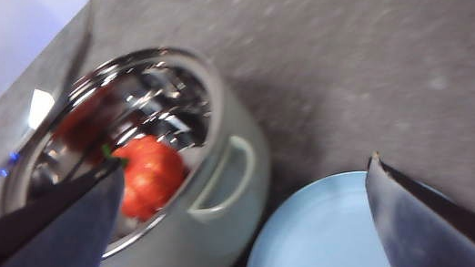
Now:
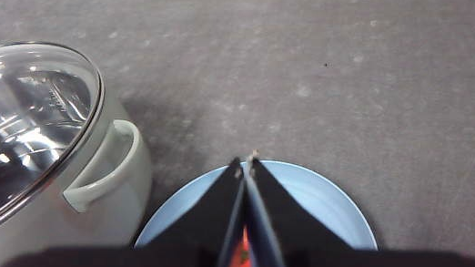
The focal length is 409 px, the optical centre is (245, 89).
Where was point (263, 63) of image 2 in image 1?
[393, 42]
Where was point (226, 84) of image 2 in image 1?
[349, 66]
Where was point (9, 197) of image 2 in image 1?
hidden
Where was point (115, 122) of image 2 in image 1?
[231, 139]
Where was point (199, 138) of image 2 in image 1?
[319, 128]
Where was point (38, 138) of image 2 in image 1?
[172, 122]
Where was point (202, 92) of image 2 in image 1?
[323, 74]
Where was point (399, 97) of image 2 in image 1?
out of view
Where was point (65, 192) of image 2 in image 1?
[192, 211]
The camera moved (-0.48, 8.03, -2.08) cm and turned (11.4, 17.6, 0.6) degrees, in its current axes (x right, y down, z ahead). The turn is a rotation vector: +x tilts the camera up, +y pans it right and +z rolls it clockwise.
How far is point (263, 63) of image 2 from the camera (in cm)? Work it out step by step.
In image 1: (393, 42)
Lens distortion: small
Corrected for the turn = (393, 42) rotated by (-11.4, -17.6, -0.6) degrees = (261, 124)
Shift in y = 124 - 63 = 61 px
Pixels from centre = 124 - 89 = 35 px
Depth = (focal length * move down - pixels from centre * move ahead) / shift = (409 * 8.03 - 35 * (-2.08)) / 61 = (3284.27 - (-72.8)) / 61 = 3357.07 / 61 = 55.0 cm
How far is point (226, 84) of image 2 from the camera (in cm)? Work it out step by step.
In image 1: (349, 66)
Lens distortion: small
Corrected for the turn = (349, 66) rotated by (-11.4, -17.6, -0.6) degrees = (221, 148)
Shift in y = 148 - 84 = 64 px
Pixels from centre = 148 - 89 = 59 px
Depth = (focal length * move down - pixels from centre * move ahead) / shift = (409 * 8.03 - 59 * (-2.08)) / 64 = (3284.27 - (-122.72)) / 64 = 3406.99 / 64 = 53.2 cm
